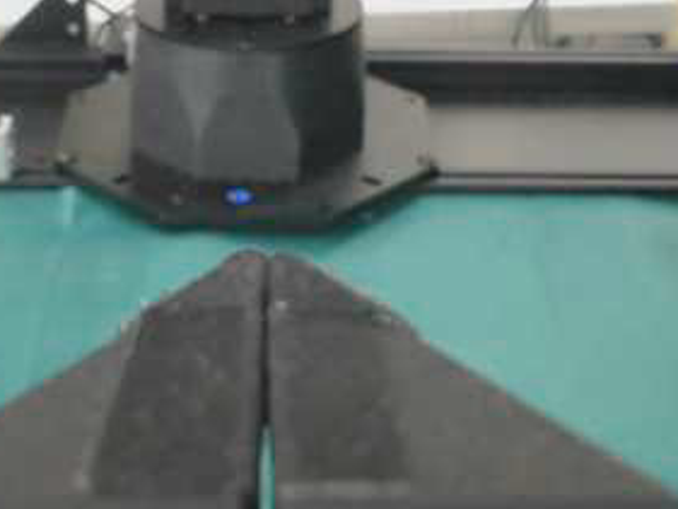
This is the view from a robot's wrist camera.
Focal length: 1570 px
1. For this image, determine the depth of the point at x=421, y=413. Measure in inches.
Looks like 4.3 in.
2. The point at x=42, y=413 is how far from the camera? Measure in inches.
4.3 in.
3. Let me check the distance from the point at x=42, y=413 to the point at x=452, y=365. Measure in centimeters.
Roughly 3.2 cm.
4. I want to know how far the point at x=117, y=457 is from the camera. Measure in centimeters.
The camera is 10.1 cm from the point at x=117, y=457.
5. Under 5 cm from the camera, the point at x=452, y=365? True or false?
false
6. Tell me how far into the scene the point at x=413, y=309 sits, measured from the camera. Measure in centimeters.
Maybe 72.6 cm.
